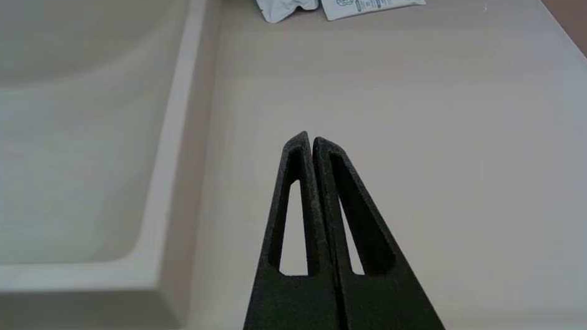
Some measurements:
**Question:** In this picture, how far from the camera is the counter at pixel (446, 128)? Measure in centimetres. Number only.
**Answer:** 34.9

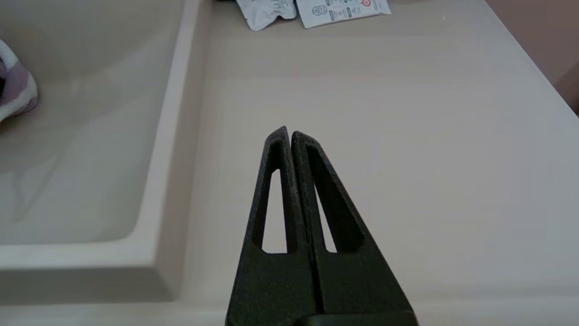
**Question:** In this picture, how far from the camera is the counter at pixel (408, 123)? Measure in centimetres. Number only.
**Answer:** 35.2

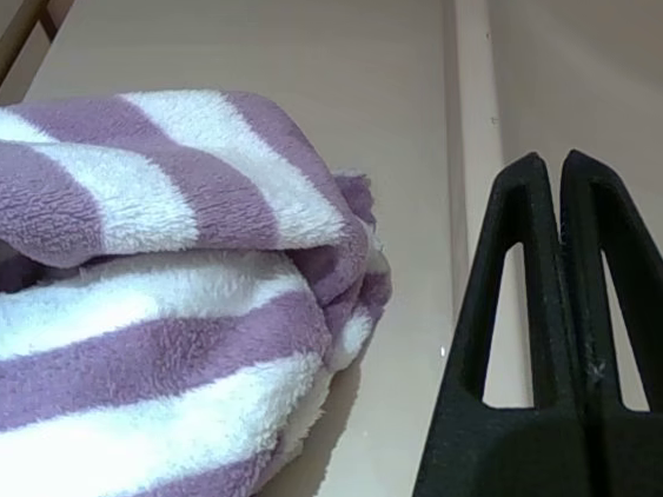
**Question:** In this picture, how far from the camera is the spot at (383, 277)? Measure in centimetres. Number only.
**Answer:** 31.1

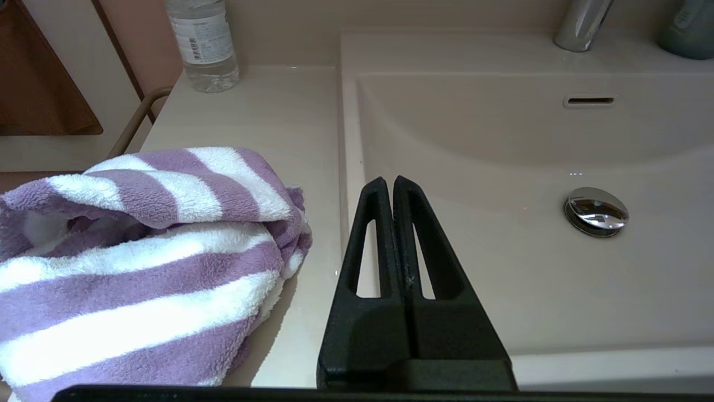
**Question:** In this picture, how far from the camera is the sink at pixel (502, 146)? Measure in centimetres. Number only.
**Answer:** 47.2

